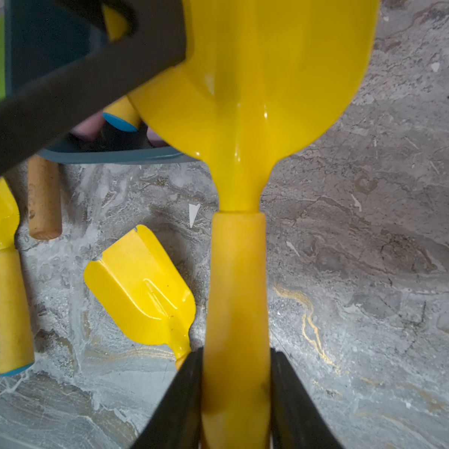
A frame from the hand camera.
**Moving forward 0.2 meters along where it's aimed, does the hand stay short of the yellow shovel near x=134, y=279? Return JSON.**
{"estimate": false}

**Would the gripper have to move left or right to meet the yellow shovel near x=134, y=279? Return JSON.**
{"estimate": "left"}

